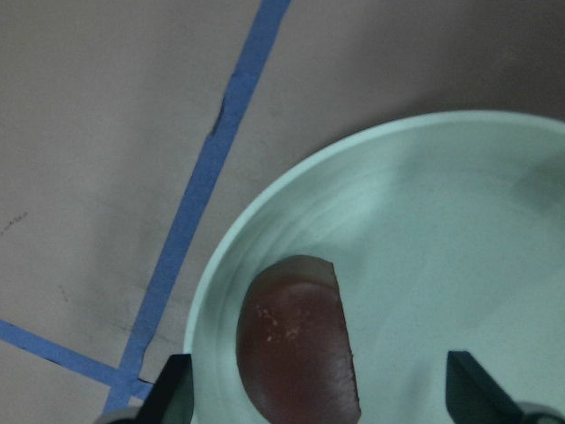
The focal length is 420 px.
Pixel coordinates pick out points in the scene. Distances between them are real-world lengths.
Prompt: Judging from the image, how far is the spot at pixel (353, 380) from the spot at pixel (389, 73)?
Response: 4.3 inches

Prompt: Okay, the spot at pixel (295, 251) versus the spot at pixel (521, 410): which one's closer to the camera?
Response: the spot at pixel (521, 410)

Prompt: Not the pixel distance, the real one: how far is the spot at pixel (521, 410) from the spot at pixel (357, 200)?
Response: 3.3 inches

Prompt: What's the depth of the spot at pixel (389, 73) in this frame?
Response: 6.0 inches

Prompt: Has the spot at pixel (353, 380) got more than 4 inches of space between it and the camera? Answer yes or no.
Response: yes

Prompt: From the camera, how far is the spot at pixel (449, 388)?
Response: 5.6 inches

